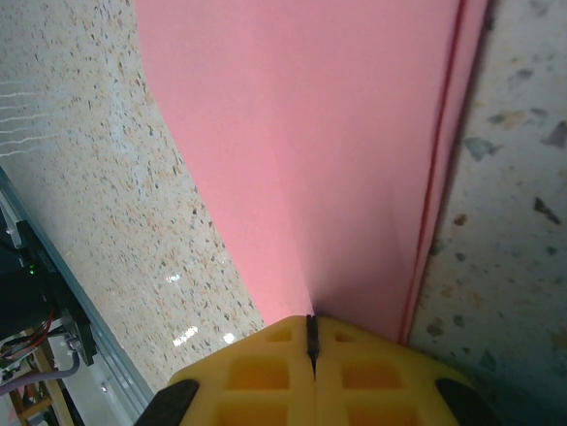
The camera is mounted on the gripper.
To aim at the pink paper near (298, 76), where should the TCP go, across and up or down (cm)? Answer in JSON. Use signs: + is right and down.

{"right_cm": -0.4, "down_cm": -6.1}

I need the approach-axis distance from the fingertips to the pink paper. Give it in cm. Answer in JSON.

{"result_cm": 0.6}

